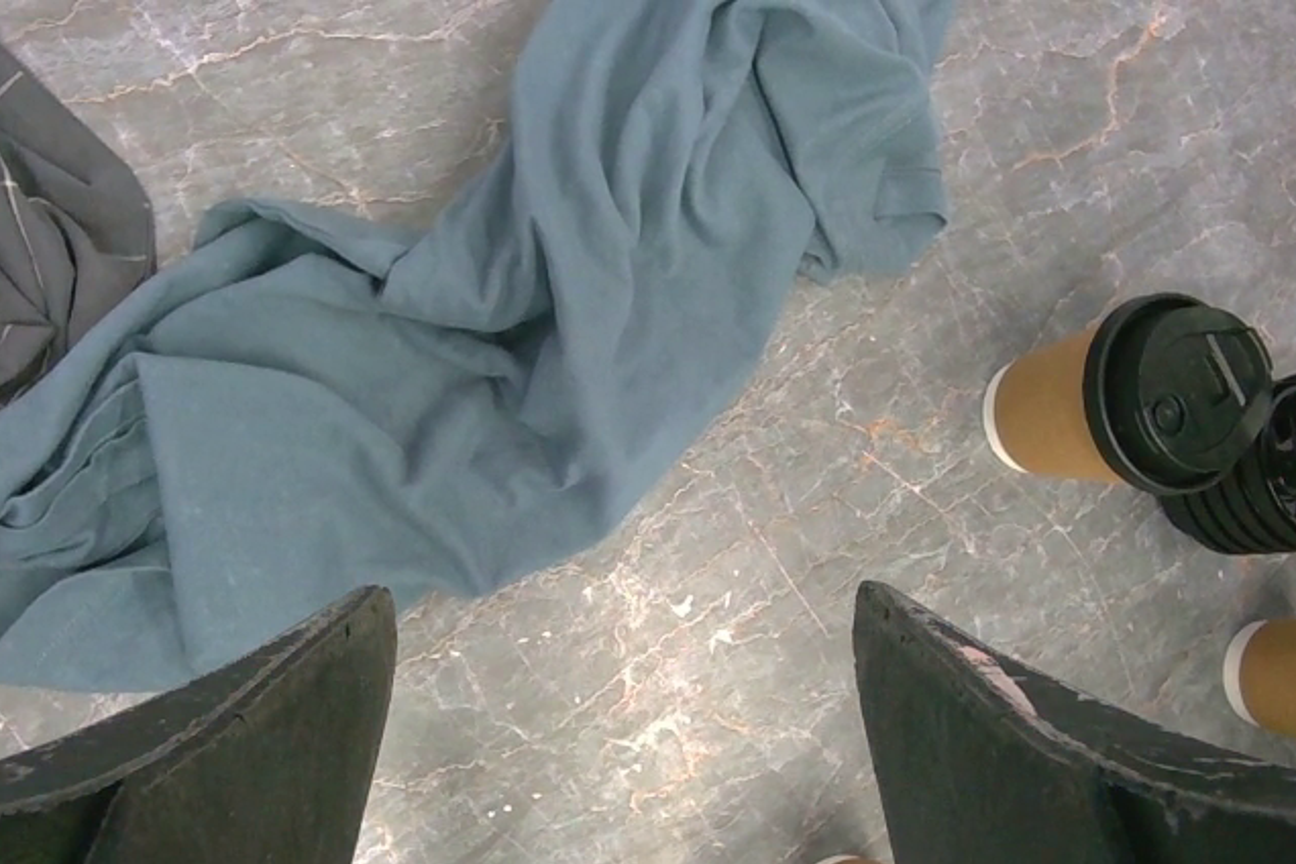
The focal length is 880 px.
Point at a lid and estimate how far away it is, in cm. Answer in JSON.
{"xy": [1178, 361], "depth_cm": 37.0}
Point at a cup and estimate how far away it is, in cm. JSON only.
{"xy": [1129, 406], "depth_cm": 36.5}
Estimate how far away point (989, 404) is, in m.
0.458
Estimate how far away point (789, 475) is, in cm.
42.8
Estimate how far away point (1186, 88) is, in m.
0.511
